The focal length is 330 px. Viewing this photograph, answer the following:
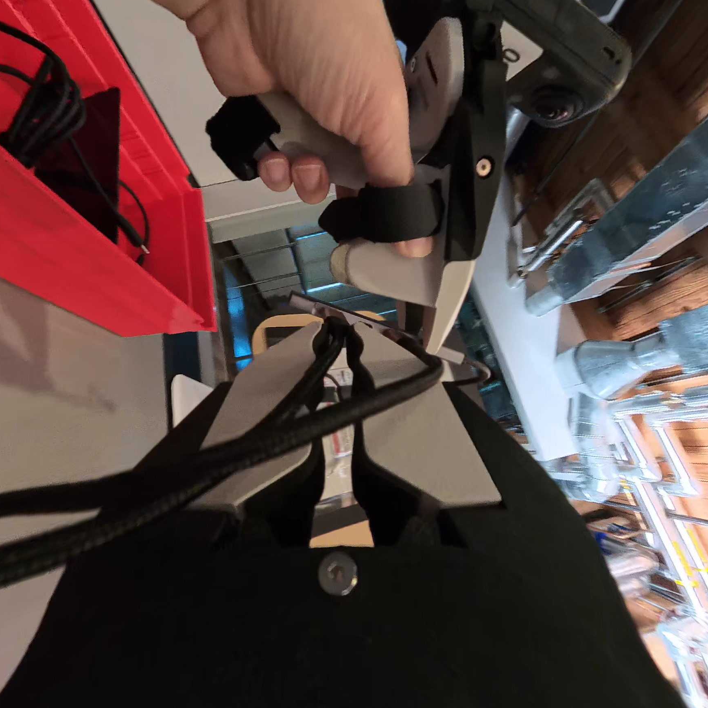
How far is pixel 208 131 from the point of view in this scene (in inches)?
5.45

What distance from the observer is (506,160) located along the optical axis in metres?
3.327

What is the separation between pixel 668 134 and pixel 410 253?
2.990 metres

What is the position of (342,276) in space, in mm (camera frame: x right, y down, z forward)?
(-6, -41, 169)

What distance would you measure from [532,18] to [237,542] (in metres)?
0.218

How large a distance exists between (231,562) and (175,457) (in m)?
0.030

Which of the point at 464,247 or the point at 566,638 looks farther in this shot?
the point at 464,247

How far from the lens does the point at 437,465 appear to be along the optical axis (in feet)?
0.239

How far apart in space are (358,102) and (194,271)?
35.1cm

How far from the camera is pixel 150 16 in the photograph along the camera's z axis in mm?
1961

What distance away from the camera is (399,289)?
159 millimetres

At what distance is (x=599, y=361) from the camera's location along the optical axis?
7.944ft

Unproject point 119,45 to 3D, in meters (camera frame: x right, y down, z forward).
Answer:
(-1.559, -2.050, 2.051)

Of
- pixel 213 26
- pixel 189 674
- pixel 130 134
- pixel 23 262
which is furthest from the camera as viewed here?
pixel 130 134

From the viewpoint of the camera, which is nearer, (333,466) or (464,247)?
(464,247)

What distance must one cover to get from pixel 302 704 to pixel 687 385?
348.2 centimetres

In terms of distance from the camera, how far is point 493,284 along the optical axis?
10.173 feet

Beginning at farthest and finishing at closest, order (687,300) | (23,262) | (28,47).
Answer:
1. (687,300)
2. (28,47)
3. (23,262)

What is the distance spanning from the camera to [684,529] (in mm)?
2395

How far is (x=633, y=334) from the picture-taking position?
9.376 ft

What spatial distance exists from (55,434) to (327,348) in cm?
27.7

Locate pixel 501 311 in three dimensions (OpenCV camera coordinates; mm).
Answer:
(1329, -405, 3026)

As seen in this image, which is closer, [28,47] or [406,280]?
[406,280]
